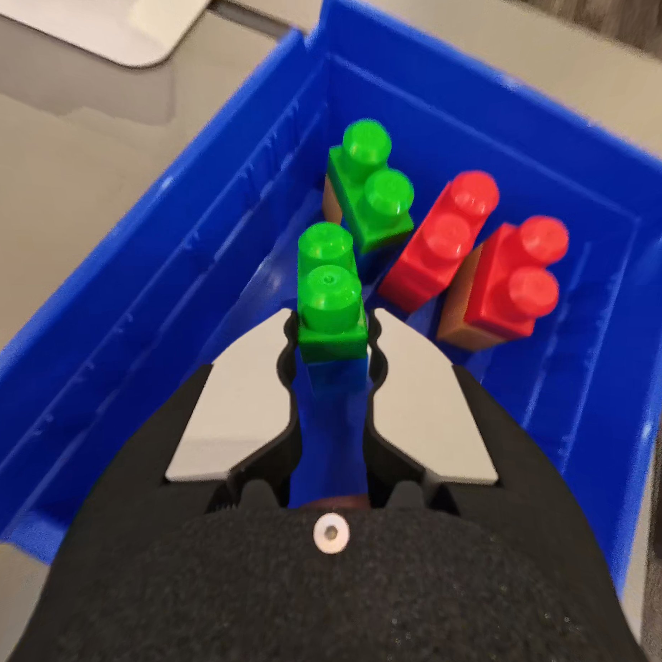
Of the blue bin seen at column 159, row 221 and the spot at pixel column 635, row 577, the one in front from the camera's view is the blue bin seen at column 159, row 221.
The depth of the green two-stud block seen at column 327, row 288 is 12 cm.
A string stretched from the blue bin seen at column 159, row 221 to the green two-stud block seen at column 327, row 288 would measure 7 cm.
